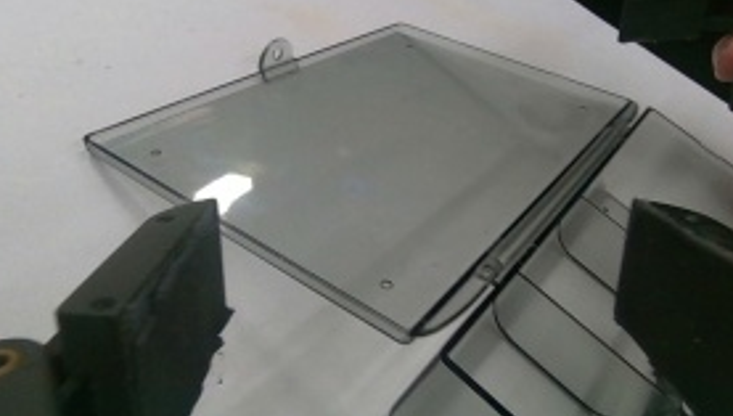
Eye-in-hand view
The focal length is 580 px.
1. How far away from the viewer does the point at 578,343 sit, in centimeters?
20.1 cm.
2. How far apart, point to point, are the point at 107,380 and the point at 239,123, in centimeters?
16.6 cm.
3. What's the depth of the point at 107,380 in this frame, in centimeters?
6.1 cm.
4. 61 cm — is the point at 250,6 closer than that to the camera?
Yes.
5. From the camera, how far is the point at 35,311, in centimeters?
14.3 cm.
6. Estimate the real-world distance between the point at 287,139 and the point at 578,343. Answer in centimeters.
13.0 cm.
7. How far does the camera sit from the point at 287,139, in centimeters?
22.2 cm.
